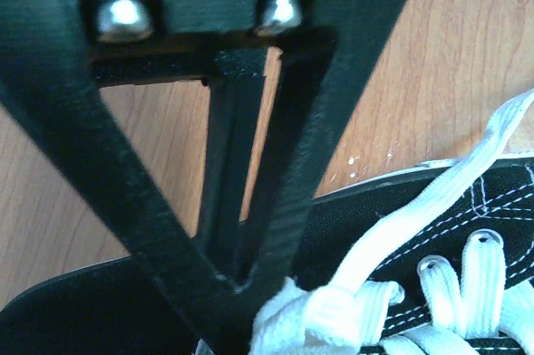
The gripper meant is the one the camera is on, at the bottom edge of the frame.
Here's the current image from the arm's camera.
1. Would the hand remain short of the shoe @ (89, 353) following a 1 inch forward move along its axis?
no
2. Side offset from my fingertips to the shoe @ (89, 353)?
Around 5.8 centimeters to the left.
